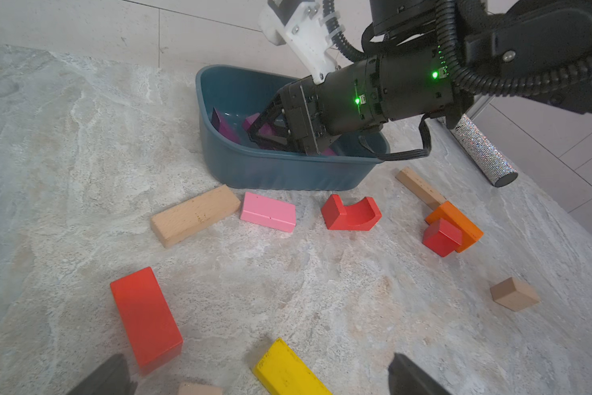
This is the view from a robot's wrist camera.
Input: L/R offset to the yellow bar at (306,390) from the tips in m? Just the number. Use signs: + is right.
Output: 0.031
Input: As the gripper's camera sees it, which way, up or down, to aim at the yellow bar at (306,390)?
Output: down
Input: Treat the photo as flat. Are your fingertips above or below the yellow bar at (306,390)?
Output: above
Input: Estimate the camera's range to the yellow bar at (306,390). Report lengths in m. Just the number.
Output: 0.199
